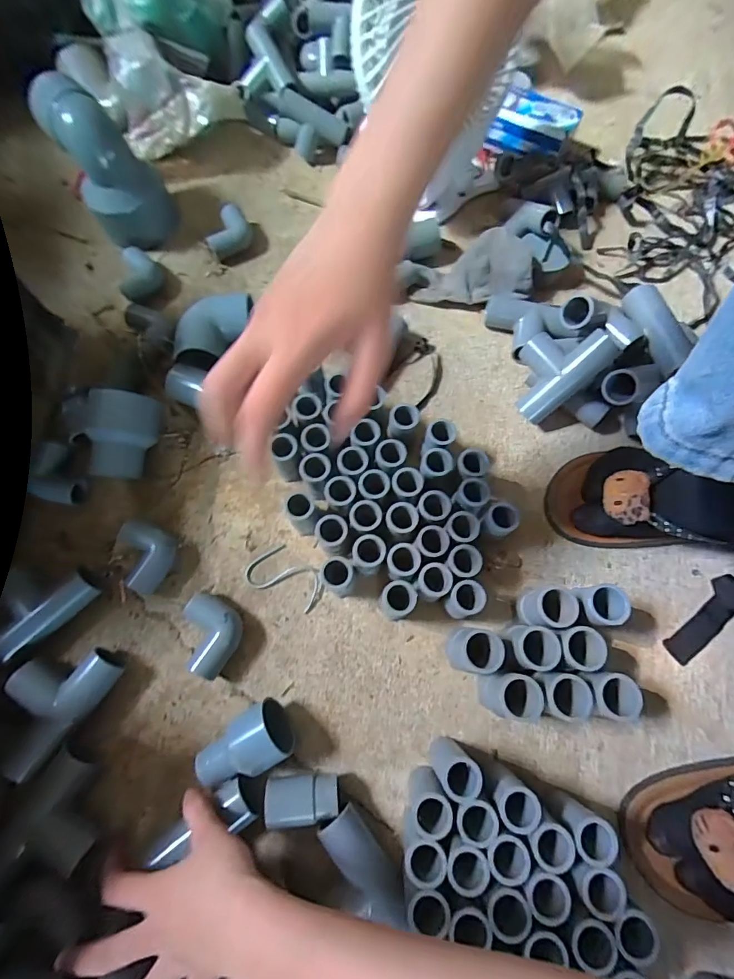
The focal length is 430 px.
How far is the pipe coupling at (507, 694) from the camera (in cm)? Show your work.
Opposite edges: (478, 697), (544, 697)
Physical span ≈ 5.4 cm
Span in pixels = 544 - 478 = 66 px
Distance = focal length * physical span / span in pixels = 430 * 5.4 / 66 = 35.2 cm
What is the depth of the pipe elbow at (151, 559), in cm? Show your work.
Opposite edges: (142, 522), (142, 597)
Physical span ≈ 7.0 cm
Span in pixels = 597 - 522 = 75 px
Distance = focal length * physical span / span in pixels = 430 * 7.0 / 75 = 40.1 cm
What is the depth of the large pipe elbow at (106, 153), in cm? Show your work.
Opposite edges: (38, 75), (162, 245)
Physical span ≈ 24.8 cm
Span in pixels = sqrt((162 - 38)^2 + (245 - 75)^2) = 210 px
Distance = focal length * physical span / span in pixels = 430 * 24.8 / 210 = 50.8 cm
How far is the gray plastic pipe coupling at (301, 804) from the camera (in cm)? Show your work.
Opposite edges: (263, 801), (339, 801)
Physical span ≈ 6.1 cm
Span in pixels = 339 - 263 = 76 px
Distance = focal length * physical span / span in pixels = 430 * 6.1 / 76 = 34.5 cm
